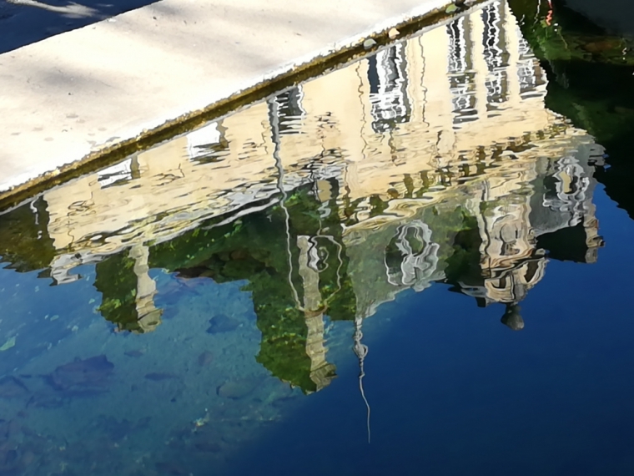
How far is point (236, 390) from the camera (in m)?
3.953
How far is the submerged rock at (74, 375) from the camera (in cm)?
407.8
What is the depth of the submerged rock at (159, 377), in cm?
405.1
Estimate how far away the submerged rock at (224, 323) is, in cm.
435.9
